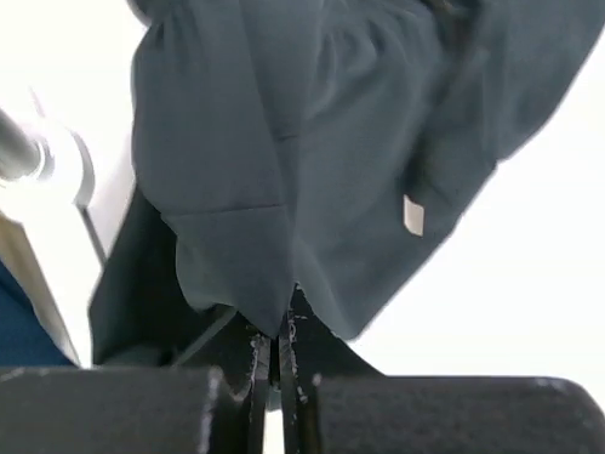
> how far away is pixel (414, 11) from the camera in this shot
249 millimetres
> How far away from the viewer does pixel (477, 350) sit?
308 millimetres
> Measure how far pixel (357, 68) and pixel (420, 290) are from each other.
145 millimetres
> Which one's further back, pixel (357, 68) or pixel (420, 290)?
Pixel (420, 290)
> Work out how far pixel (6, 305) is from the camera's viewpoint.
201 millimetres
